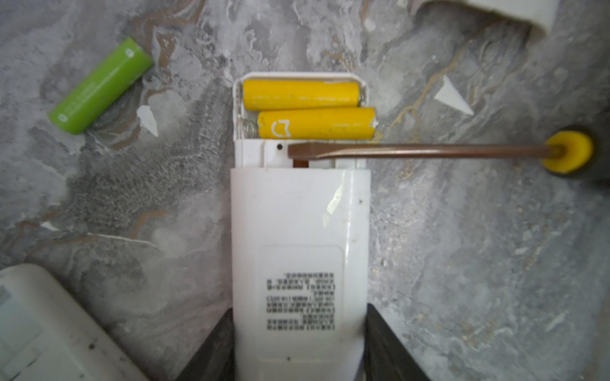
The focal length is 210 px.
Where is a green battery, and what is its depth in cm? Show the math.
Location: (128, 62)
Edges: (60, 128), (142, 49)
Size in the image = √((142 − 60)² + (128 − 49)²) = 114 px
Actual size ≈ 4.3 cm
Depth = focal length × actual size ÷ size in the image = 210 × 4.3 ÷ 114 = 7.9 cm
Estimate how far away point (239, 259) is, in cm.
8.0
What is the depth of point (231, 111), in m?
0.092
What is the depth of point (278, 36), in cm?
9.0
